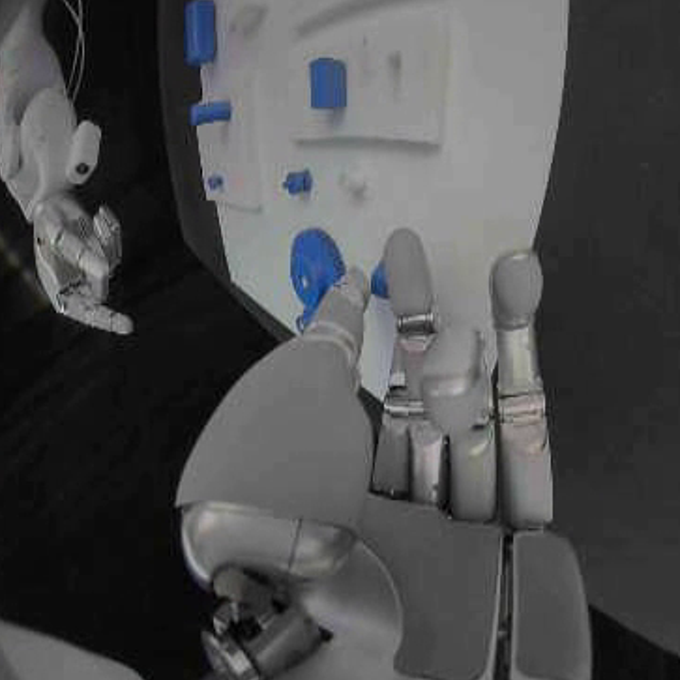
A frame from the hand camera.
- Compute the depth of the spot at pixel column 298, row 156 in camera coordinates. Report lengths in cm.
- About 17.9 centimetres.
- How much distance lies between the spot at pixel column 484, row 137 and the spot at pixel column 259, row 270, point to point, in cm?
- About 26.1 centimetres.
- Depth reading at the spot at pixel column 512, row 148, in cm?
- About 8.5 centimetres.
- Out of the spot at pixel column 315, row 122 and the spot at pixel column 259, row 270, which is closer in?
- The spot at pixel column 315, row 122.
- The spot at pixel column 377, row 394 or the spot at pixel column 484, row 137, which one's closer?
- The spot at pixel column 484, row 137.
- how far apart the spot at pixel column 298, row 156 and the spot at pixel column 377, row 394
Report lengths in cm.
- About 16.9 centimetres.
- Now find how far the spot at pixel column 250, row 210 is from the spot at pixel column 512, row 148. Report lengths in cm.
- About 25.0 centimetres.
